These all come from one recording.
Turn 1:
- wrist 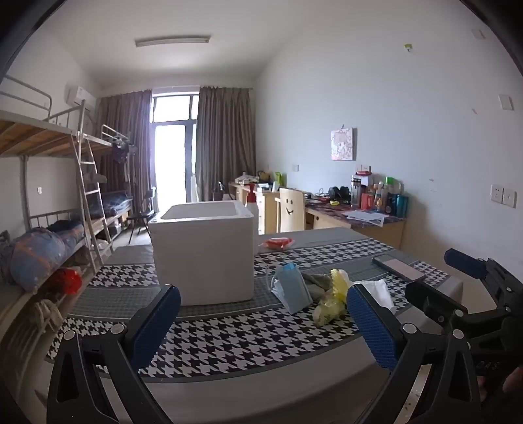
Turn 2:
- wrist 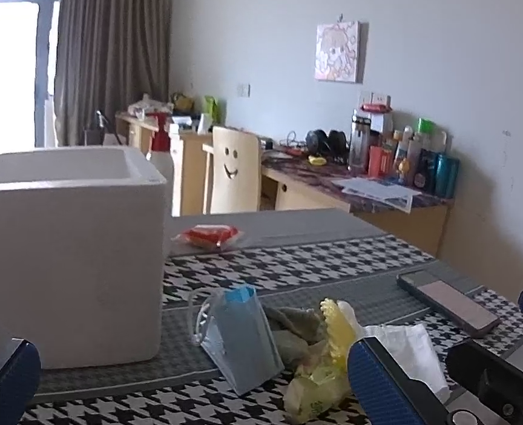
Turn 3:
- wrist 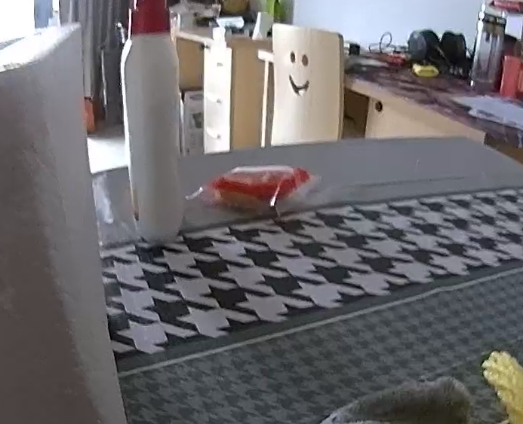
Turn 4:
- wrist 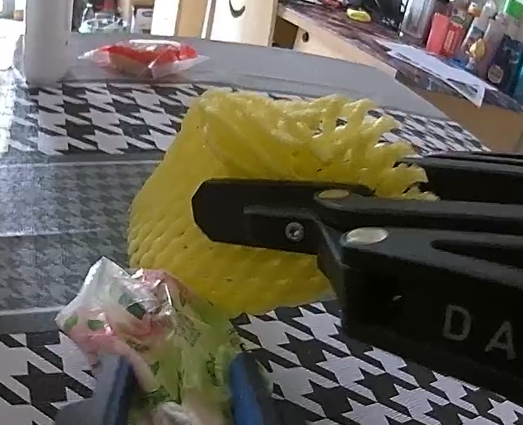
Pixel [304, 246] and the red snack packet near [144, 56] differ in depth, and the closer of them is pixel [304, 246].
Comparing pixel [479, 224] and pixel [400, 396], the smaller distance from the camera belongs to pixel [479, 224].
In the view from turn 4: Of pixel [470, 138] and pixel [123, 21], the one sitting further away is pixel [123, 21].
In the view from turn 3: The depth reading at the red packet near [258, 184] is 14.4 inches.
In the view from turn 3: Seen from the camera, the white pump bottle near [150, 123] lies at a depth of 11.4 inches.
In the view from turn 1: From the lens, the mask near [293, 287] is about 12.4 inches away.
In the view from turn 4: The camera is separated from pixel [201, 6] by 63.6 inches.
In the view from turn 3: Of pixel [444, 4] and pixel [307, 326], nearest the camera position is pixel [307, 326].
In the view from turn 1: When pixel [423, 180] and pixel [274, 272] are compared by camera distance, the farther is pixel [423, 180].
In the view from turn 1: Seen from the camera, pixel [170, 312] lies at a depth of 3.5 inches.
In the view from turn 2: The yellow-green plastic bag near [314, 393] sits 9.8 inches from the camera.
